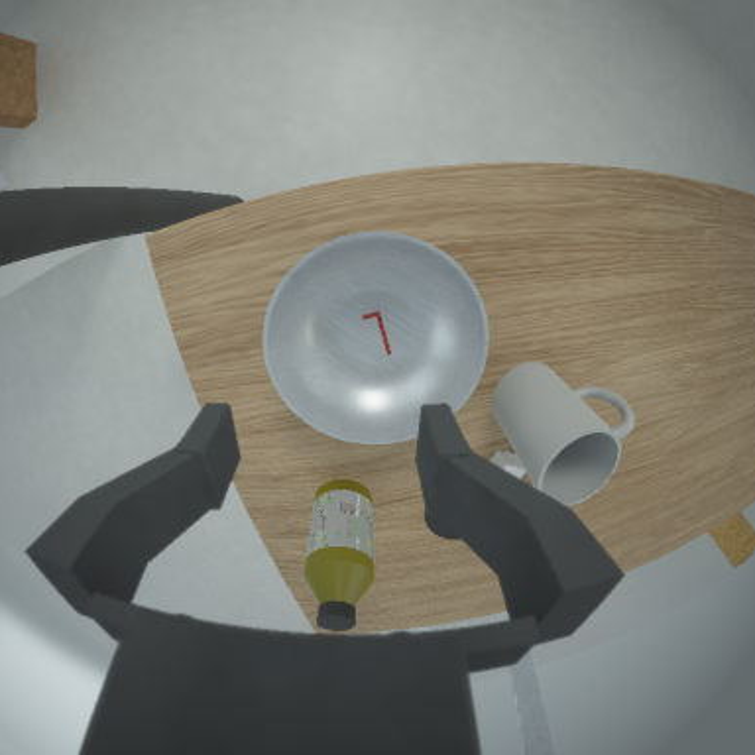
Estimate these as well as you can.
the block seen at 508,463 horizontal side vs hand = Right.
distance from fingertips to the bottle seen at 341,553 = 18.0 cm.
end effector lateral offset to the surface at 221,398 = Left by 10.7 cm.
fingertips to the hex key seen at 380,329 along approach axis = 15.5 cm.
the bowl seen at 350,352 distance from lens = 27.9 cm.
lateral correction for the mug seen at 551,425 = Right by 14.2 cm.
